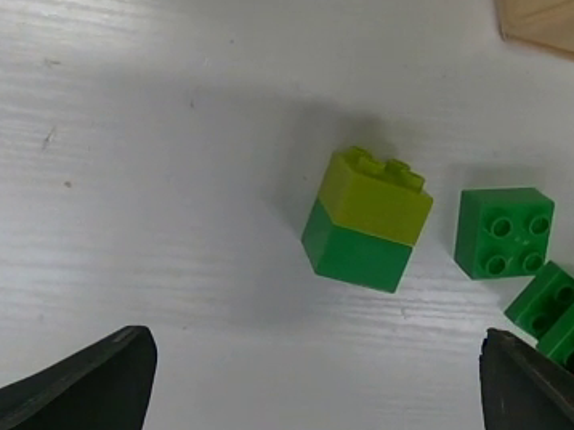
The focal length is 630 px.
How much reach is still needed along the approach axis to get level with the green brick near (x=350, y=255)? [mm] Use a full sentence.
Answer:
The green brick near (x=350, y=255) lies ahead of the gripper tips, along the gripper axis, by 64 mm.
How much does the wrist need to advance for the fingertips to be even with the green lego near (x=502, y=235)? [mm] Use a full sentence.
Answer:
To be level with the green lego near (x=502, y=235), the gripper must still advance 83 mm.
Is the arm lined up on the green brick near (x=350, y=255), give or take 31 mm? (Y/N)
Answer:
N
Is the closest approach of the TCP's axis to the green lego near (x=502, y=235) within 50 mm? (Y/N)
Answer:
N
